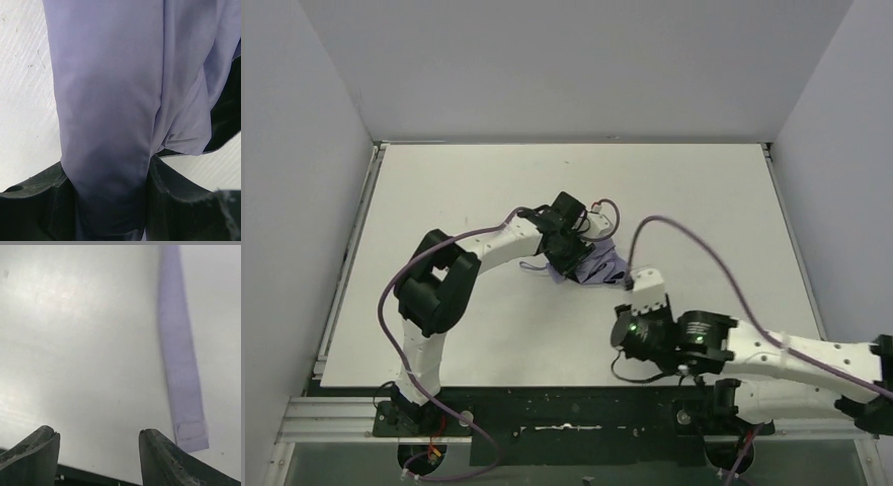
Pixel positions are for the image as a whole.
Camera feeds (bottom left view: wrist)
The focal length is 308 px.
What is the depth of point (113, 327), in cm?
26.7
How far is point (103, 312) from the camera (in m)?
0.265
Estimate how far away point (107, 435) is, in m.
0.279
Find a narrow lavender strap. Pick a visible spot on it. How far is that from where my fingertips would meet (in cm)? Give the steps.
Where the fingertips would meet: at (98, 435), depth ≈ 14.9 cm
Narrow lavender strap: at (180, 364), depth ≈ 27.5 cm
Ahead = object depth - fingertip depth = 27.5 - 14.9 = 12.6 cm
Right of the fingertips ≈ 7.1 cm
Down from the fingertips ≈ -4.8 cm
Straight-line distance = sqrt(ahead^2 + right^2 + down^2) = sqrt(12.6^2 + 7.1^2 + (-4.8)^2) = 15.2 cm
